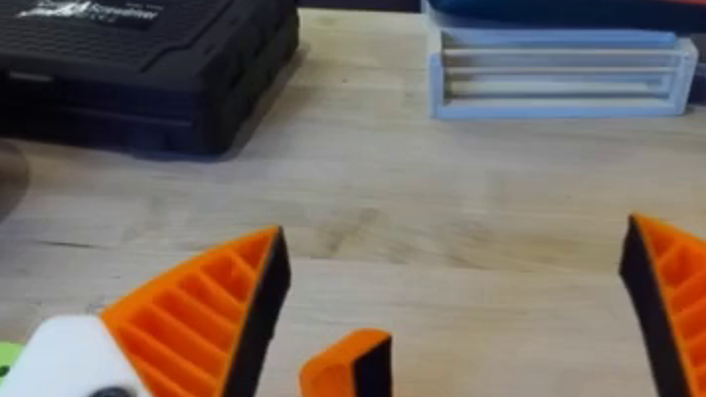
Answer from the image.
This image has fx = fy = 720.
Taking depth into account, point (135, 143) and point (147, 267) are 11 cm apart.
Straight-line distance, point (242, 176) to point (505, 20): 21 cm.
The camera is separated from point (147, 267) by 41 cm.
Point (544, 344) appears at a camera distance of 35 cm.
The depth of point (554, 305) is 37 cm.
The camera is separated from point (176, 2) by 53 cm.
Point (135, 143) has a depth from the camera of 49 cm.
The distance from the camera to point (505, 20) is 50 cm.
